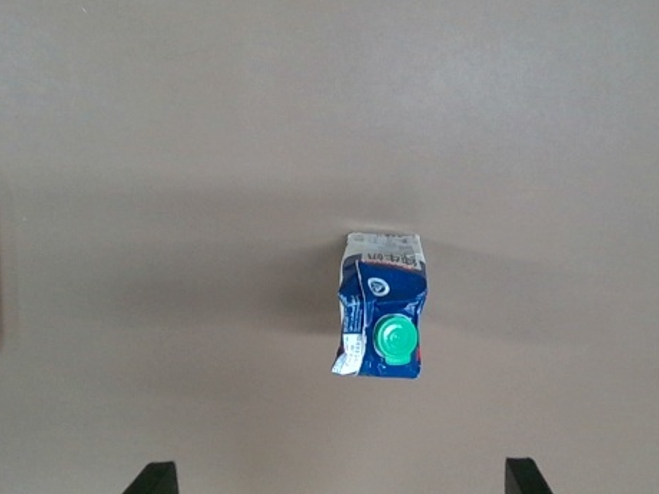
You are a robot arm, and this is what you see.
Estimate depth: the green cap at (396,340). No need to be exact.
About 400 mm
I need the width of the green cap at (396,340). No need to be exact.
About 31 mm
